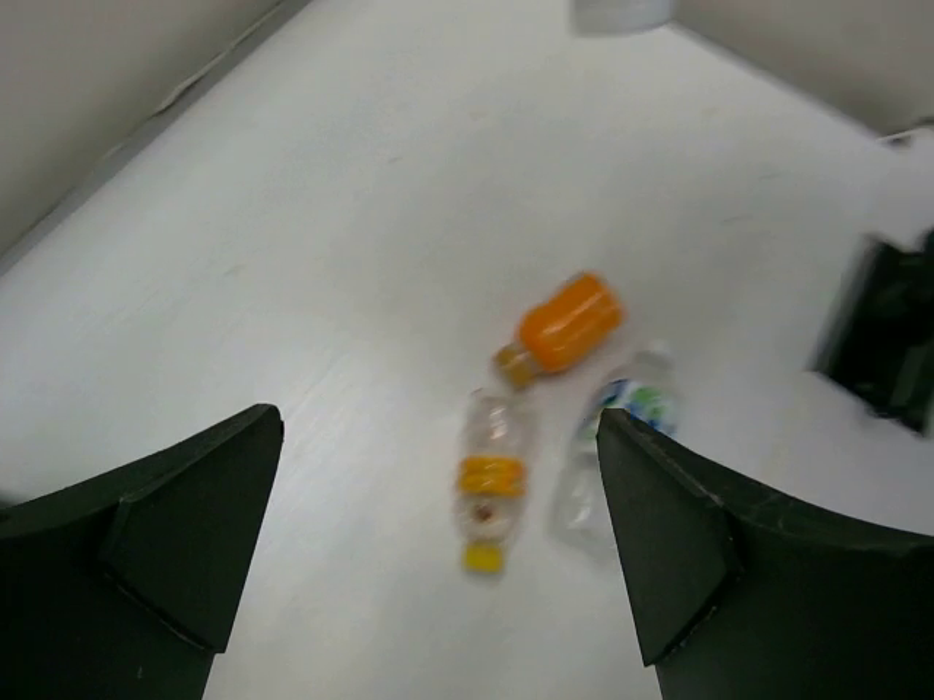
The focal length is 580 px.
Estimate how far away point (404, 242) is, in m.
0.581
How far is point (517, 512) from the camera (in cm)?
49.6
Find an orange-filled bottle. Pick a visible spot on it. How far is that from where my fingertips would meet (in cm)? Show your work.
Where the fingertips would meet: at (435, 420), depth ≈ 14.9 cm
Orange-filled bottle: at (562, 328), depth ≈ 50.4 cm
Ahead = object depth - fingertip depth = 50.4 - 14.9 = 35.5 cm
Right of the fingertips ≈ 9.9 cm
Down from the fingertips ≈ -4.0 cm
Total distance = sqrt(ahead^2 + right^2 + down^2) = sqrt(35.5^2 + 9.9^2 + (-4.0)^2) = 37.1 cm
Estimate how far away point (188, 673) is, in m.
0.103
